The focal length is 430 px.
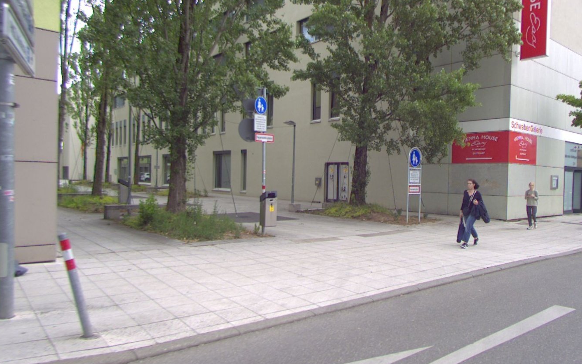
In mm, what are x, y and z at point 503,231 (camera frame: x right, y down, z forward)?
(6615, 1476, 13056)

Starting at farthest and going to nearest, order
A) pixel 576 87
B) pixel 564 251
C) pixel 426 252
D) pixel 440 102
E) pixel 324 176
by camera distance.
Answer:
pixel 324 176, pixel 576 87, pixel 440 102, pixel 564 251, pixel 426 252

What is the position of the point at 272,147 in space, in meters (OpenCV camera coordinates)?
(-1.17, -2.16, 28.51)

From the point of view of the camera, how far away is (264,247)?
361 inches

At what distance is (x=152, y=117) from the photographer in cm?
1205

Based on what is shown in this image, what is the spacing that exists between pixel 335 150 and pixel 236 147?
10.6 meters

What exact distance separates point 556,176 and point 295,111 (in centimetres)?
1466

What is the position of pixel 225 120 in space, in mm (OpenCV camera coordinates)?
(-4981, -4491, 33340)

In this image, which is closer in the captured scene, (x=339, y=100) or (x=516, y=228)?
(x=516, y=228)

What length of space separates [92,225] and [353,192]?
957cm

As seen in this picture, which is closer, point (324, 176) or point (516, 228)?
point (516, 228)

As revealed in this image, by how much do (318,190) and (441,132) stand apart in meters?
11.6

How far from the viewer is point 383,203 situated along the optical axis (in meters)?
17.5

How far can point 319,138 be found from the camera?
24859 millimetres

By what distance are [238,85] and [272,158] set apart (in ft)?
58.8

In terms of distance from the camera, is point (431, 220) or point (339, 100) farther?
point (339, 100)

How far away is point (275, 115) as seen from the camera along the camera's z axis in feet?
92.6

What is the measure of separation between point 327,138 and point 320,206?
15.0ft

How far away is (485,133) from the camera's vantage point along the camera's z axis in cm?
1684

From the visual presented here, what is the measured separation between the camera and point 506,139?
637 inches

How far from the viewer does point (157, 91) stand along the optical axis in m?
11.7

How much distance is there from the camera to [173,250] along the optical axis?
8345 mm

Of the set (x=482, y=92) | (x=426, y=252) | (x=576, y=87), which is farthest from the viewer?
(x=576, y=87)
